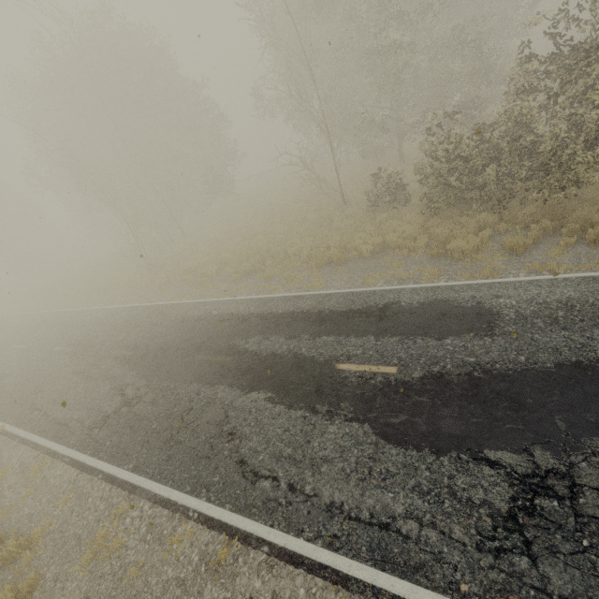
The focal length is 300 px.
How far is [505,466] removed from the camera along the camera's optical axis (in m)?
4.61

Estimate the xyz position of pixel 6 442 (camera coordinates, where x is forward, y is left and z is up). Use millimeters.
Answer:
(9992, 9789, -4762)

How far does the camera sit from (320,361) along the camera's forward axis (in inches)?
308

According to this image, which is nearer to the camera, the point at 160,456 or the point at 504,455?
the point at 504,455

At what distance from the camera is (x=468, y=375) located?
6.06 metres

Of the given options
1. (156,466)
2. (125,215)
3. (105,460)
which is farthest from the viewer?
(125,215)

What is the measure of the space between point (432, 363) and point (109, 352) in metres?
12.3

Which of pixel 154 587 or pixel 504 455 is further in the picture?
pixel 154 587

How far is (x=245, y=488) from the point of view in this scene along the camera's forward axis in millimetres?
5773

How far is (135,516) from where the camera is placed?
20.5ft

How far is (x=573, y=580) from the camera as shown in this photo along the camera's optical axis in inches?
138

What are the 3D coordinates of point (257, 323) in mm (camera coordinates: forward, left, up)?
(10492, 1459, -836)

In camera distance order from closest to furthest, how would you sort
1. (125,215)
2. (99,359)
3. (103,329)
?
(99,359) → (103,329) → (125,215)

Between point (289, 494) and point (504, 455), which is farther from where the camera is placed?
point (289, 494)

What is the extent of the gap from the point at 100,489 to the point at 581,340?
11.0m

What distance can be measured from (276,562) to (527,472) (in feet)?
13.4

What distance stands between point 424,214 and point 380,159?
599 inches

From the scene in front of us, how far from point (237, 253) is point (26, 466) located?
39.4ft

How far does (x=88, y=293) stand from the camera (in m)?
22.7

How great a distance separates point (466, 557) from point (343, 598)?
177cm

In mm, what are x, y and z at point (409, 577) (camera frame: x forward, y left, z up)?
(4020, -1476, -3724)

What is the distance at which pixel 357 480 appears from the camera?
204 inches

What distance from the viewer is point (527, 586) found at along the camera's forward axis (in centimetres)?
360
